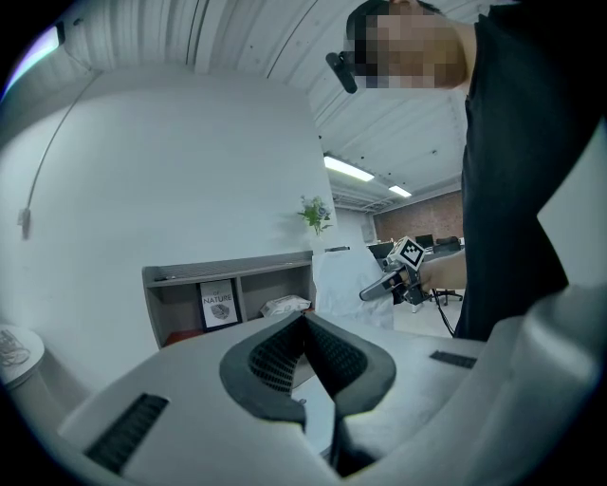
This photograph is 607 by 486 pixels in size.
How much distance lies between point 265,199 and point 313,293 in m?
0.511

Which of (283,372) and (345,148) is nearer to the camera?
(283,372)

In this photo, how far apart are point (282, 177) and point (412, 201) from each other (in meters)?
5.064

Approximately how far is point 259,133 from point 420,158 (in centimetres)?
326.9

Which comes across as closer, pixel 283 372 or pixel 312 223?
pixel 283 372

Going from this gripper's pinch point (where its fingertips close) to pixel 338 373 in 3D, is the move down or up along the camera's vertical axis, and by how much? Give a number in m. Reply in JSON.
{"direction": "down", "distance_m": 0.026}

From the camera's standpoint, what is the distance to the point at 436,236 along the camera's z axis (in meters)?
3.564

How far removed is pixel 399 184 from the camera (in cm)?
349.4

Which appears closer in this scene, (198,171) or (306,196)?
(198,171)

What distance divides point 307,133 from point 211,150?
72.6 cm

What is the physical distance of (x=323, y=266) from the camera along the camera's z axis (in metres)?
0.378

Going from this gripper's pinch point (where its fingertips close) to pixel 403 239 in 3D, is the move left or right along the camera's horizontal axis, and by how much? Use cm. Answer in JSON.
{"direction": "right", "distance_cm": 24.3}

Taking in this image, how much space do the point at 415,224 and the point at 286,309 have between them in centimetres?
524.9

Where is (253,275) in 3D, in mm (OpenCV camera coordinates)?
(-223, 149, 618)

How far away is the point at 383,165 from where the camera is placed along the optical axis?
2.563m

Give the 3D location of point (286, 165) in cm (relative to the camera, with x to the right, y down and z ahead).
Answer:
(-9.8, -46.0, 79.6)

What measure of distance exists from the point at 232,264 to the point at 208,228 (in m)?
0.184

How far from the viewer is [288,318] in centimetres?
9.7

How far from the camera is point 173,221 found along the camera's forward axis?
1.503 ft

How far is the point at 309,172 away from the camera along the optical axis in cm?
88.5

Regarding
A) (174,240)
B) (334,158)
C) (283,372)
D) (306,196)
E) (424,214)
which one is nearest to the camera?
(283,372)

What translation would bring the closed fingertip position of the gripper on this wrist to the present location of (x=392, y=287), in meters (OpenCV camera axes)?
(0.201, 0.051, 0.189)

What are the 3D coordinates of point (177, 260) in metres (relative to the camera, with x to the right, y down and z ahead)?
(-0.487, 0.070, 0.453)

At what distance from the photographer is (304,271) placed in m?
0.676

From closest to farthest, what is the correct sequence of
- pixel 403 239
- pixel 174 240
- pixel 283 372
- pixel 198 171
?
1. pixel 283 372
2. pixel 403 239
3. pixel 174 240
4. pixel 198 171

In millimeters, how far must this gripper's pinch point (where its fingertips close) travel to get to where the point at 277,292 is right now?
600

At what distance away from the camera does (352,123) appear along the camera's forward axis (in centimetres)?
152.5
